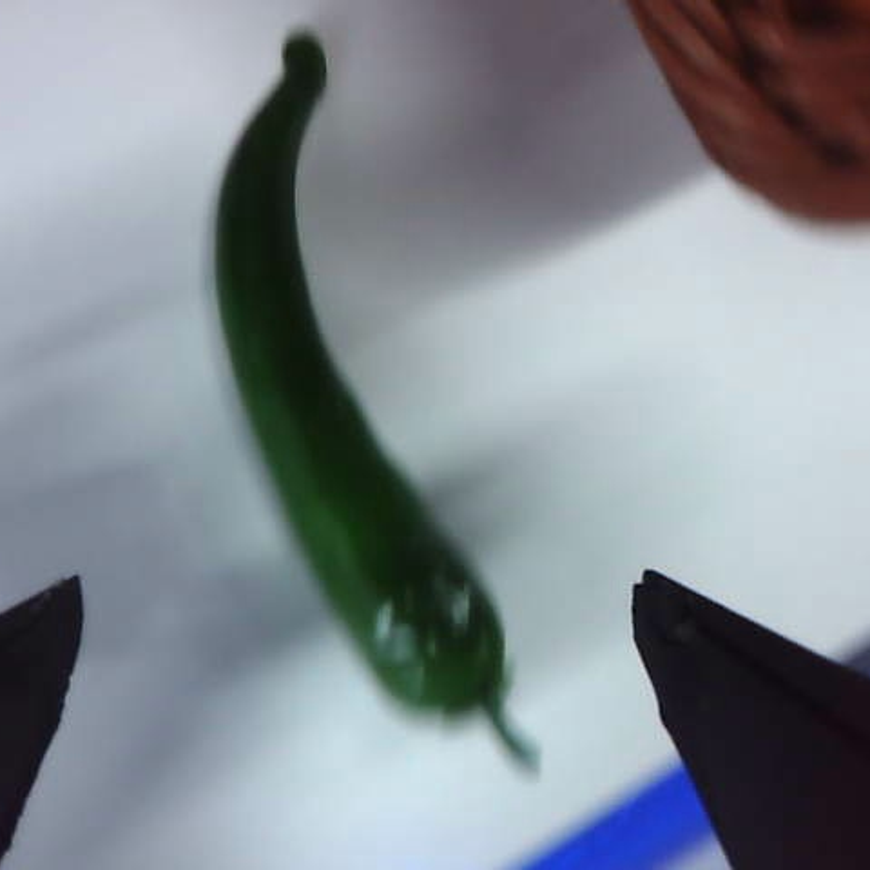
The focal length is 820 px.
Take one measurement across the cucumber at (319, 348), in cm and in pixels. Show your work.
Physical span ≈ 14.4 cm
Endpoints: (249, 121), (433, 713)
Apparent span = √((433 - 249)² + (713 - 121)²) = 620 px
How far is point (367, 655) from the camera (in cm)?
16.4
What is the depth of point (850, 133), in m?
0.127
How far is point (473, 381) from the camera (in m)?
0.219
